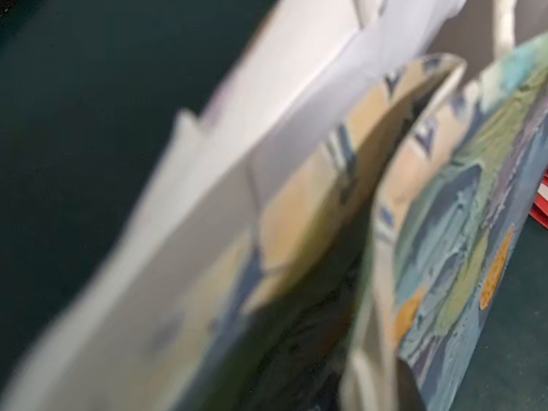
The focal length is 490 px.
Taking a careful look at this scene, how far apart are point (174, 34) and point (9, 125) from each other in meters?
0.125

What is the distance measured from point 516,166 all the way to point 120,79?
32.4cm

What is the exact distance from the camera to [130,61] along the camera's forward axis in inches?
14.97

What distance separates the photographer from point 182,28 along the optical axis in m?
0.401

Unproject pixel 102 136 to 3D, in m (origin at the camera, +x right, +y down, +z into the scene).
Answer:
(-0.108, -0.046, 0.349)

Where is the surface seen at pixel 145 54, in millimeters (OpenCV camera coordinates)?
(-94, -109, 385)

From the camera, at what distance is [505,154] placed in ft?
0.294

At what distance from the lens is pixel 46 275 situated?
1.008 feet

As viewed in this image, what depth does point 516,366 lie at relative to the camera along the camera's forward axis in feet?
0.976

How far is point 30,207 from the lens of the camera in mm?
325

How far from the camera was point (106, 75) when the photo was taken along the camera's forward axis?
37.2 cm

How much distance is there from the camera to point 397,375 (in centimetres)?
8.8
